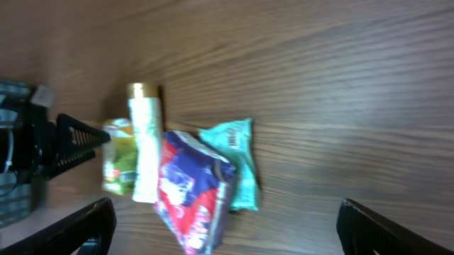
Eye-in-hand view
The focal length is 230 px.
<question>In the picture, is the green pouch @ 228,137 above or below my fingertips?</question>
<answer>above</answer>
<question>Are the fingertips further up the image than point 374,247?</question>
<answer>yes</answer>
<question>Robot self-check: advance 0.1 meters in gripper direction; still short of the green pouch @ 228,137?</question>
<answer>yes</answer>
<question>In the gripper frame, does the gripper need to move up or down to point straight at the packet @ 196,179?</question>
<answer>down</answer>
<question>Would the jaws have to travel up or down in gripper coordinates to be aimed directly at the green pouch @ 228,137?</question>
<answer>down</answer>
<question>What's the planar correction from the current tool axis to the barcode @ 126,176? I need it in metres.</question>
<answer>0.180 left; 0.183 down</answer>
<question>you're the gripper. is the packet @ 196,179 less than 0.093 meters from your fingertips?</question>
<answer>no</answer>
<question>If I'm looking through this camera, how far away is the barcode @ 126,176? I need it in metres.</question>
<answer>0.415</answer>
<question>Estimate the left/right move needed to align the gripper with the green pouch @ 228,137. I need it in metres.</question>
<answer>0.003 right</answer>
